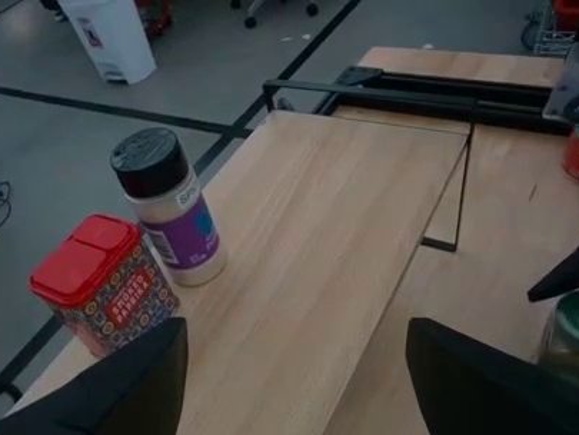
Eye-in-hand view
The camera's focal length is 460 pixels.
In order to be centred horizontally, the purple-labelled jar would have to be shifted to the right.
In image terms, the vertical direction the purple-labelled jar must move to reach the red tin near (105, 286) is down.
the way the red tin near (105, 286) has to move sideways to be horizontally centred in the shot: right.
